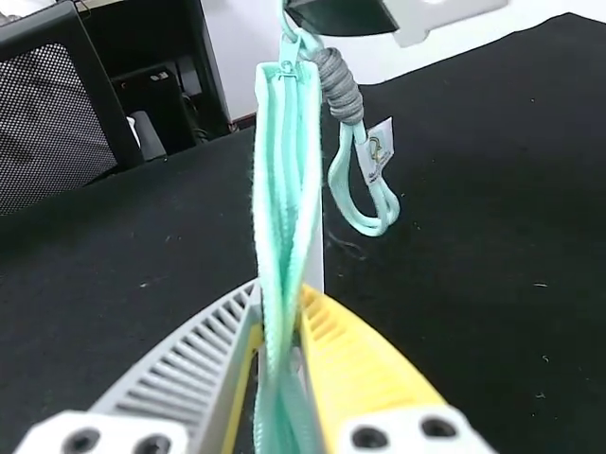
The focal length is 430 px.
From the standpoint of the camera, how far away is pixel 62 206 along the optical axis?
475mm

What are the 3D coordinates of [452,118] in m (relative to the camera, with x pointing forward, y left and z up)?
(0.502, -0.185, 0.119)

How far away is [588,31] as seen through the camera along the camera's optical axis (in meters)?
0.618

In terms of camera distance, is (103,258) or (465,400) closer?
(465,400)

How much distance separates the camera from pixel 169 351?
98 millimetres

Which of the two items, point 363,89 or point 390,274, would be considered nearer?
point 390,274

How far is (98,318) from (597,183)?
1.506 ft

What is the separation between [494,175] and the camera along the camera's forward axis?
16.65 inches

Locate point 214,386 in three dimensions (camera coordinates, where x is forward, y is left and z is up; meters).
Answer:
(0.090, 0.016, -0.034)

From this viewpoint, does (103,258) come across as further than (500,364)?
Yes

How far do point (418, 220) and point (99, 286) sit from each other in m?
0.291

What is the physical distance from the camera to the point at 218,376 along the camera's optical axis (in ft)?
0.303

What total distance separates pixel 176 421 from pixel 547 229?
37.3 centimetres

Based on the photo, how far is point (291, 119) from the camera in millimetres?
149

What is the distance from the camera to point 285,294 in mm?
120

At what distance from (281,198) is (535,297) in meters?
0.271

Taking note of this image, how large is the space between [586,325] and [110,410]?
1.073 feet

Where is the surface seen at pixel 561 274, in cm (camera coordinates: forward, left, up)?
(33.3, -20.7, -4.1)

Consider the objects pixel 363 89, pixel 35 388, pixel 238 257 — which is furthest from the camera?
pixel 363 89

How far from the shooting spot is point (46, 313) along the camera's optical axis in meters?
0.370

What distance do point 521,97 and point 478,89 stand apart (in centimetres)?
5.0

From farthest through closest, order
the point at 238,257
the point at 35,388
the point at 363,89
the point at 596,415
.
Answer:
the point at 363,89 > the point at 238,257 > the point at 35,388 > the point at 596,415

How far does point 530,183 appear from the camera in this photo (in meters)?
0.410
